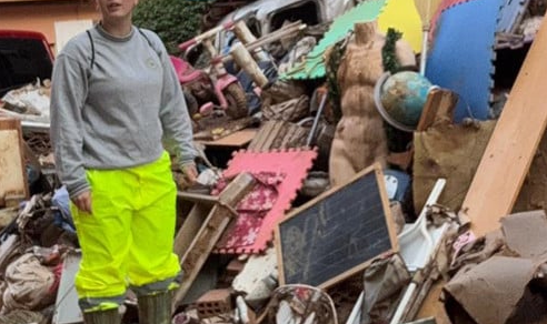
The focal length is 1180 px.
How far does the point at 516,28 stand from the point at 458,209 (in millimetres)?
1625

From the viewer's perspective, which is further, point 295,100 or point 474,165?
point 295,100

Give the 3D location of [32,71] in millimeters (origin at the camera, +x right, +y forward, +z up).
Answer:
(-2317, 11417, 873)

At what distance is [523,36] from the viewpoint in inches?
307

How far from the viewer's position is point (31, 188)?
402 inches

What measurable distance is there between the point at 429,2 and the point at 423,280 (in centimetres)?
328

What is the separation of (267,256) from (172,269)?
1.53 m

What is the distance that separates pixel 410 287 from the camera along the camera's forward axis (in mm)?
6110

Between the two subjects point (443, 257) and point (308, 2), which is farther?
point (308, 2)

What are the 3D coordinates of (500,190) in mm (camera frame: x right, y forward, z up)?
(1304, 6776, -163)

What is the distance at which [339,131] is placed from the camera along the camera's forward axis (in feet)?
25.5

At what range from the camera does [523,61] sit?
7672 millimetres

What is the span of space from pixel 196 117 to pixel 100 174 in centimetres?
463

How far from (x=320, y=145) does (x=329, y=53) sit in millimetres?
700

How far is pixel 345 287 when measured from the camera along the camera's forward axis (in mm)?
6587

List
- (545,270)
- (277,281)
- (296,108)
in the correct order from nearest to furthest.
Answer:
(545,270) < (277,281) < (296,108)

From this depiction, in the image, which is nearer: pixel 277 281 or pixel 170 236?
pixel 170 236

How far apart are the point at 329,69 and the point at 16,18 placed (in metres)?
31.7

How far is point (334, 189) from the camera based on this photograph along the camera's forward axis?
7.16 m

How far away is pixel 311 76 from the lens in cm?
920

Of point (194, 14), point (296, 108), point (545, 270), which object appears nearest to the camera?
point (545, 270)

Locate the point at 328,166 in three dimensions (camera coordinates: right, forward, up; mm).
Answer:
(368, 7919, -33)

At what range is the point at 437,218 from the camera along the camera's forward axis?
259 inches
